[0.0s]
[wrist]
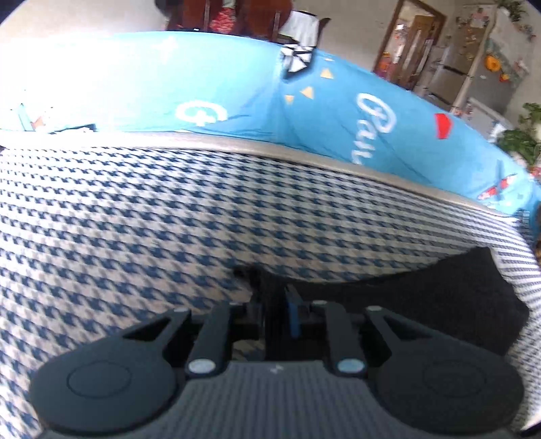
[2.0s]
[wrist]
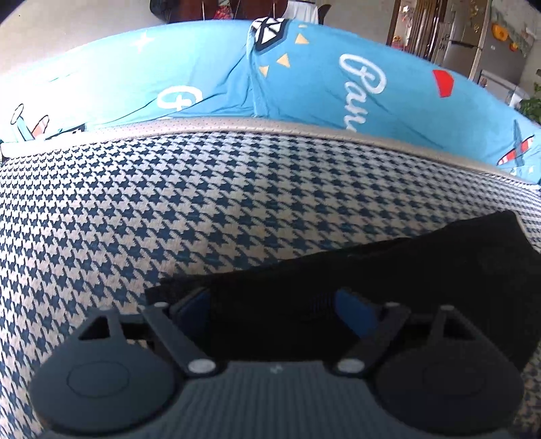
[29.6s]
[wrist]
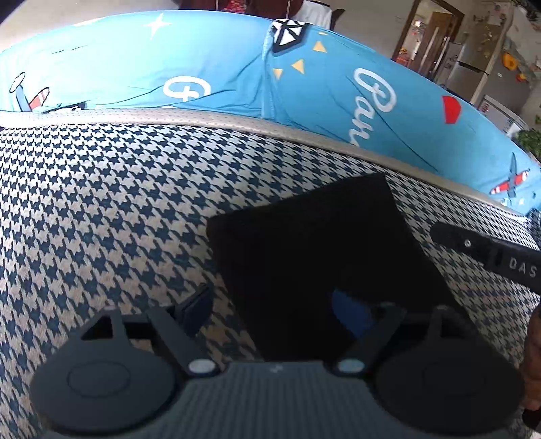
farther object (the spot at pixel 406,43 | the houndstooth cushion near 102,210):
the spot at pixel 406,43
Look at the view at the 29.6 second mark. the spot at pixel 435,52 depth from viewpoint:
106.2 inches
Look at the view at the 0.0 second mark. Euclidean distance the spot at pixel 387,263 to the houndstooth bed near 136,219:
11.8 inches
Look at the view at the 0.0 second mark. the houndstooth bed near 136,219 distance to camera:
9.6 inches
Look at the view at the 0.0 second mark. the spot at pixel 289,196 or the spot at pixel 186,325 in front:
the spot at pixel 186,325
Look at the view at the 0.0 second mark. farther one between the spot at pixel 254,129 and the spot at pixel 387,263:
the spot at pixel 254,129
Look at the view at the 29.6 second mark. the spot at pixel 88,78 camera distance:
11.0 inches
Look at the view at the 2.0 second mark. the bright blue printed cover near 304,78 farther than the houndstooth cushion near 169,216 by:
3.9 inches
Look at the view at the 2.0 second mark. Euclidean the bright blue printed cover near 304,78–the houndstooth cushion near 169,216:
11.0 inches
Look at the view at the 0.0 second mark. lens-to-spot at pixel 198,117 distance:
13.8 inches
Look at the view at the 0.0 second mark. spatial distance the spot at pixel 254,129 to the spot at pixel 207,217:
7.2 inches
